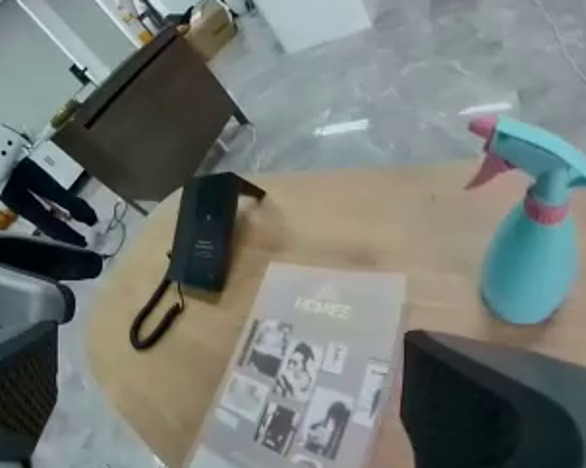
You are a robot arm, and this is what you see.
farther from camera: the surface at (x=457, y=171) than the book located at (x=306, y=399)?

yes

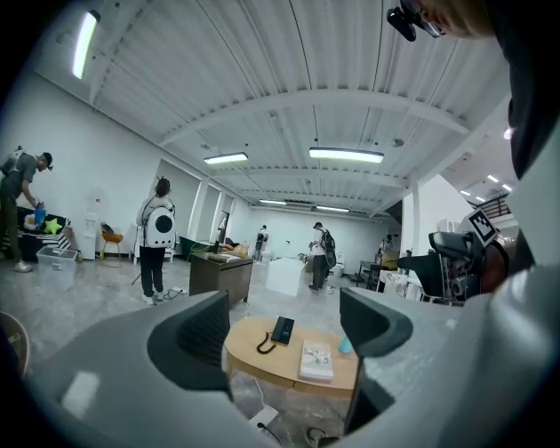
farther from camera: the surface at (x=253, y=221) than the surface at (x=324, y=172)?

yes

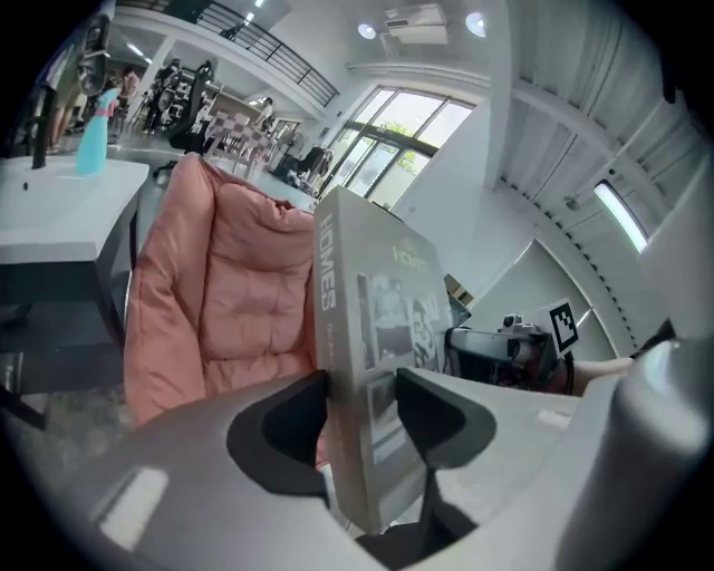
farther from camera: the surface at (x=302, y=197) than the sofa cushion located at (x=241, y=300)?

yes

